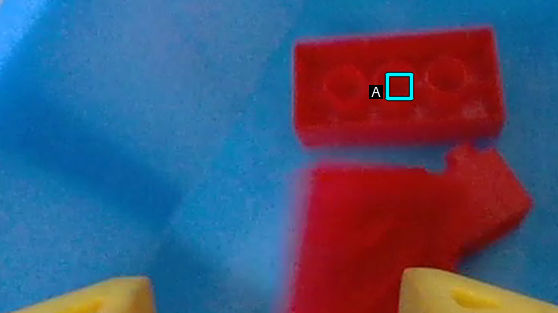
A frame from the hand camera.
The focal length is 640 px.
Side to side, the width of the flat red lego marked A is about 1.4 inches.
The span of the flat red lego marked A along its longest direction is 2.5 inches.
